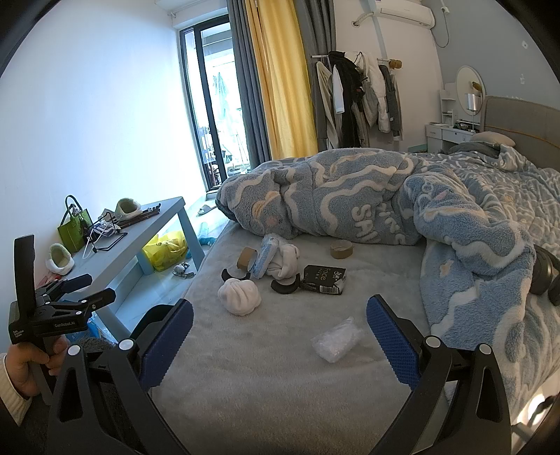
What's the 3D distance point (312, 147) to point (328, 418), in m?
2.07
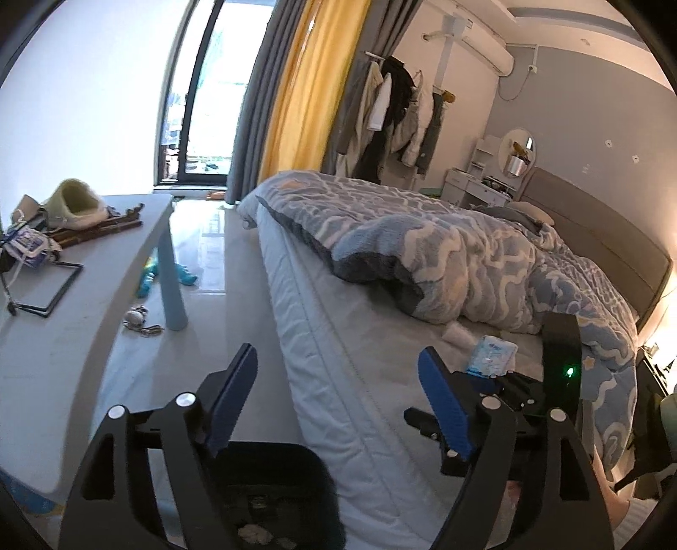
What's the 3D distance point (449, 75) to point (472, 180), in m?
1.07
